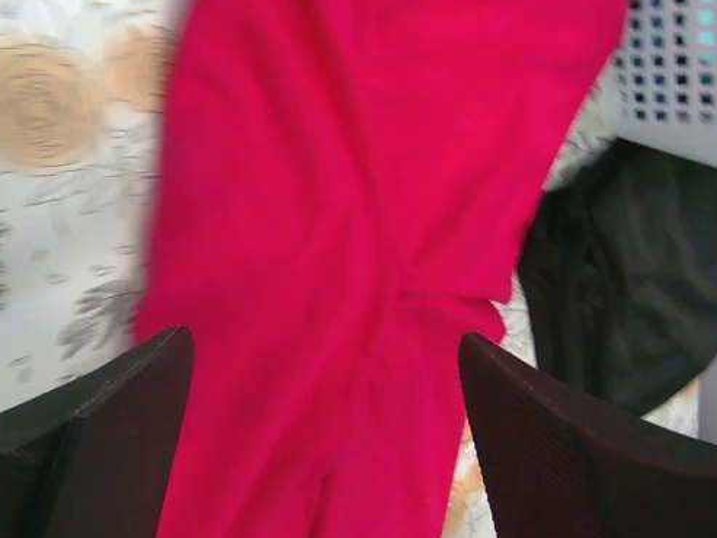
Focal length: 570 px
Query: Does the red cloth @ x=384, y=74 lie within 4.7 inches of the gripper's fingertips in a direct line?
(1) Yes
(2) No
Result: (2)
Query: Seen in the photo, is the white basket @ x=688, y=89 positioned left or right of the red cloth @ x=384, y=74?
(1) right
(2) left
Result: (1)
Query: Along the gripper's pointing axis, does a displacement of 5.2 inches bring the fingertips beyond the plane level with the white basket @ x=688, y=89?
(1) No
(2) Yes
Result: (1)
